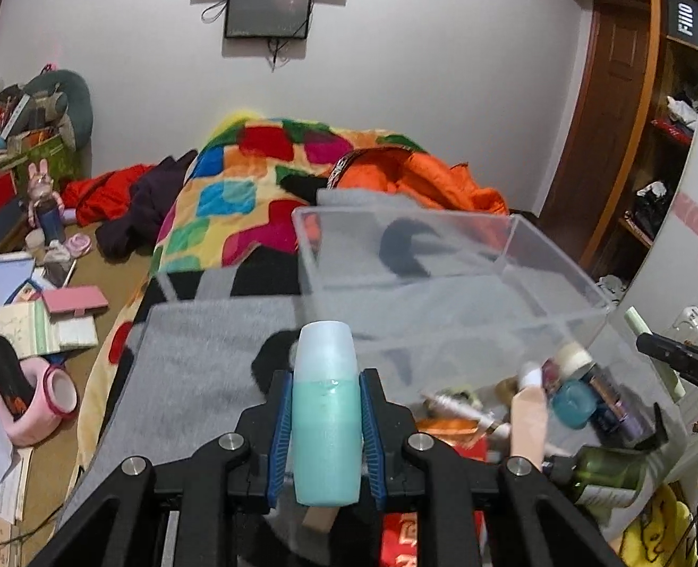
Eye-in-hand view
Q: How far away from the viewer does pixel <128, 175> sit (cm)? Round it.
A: 90 centimeters.
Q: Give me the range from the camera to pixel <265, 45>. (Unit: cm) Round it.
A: Close to 127 centimeters.
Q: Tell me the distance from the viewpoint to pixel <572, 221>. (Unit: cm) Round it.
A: Approximately 192 centimeters.
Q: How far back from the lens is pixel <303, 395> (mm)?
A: Maybe 107 millimeters.
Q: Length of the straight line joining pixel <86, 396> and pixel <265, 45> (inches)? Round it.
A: 65 inches
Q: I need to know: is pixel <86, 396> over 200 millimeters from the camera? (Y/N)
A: Y.
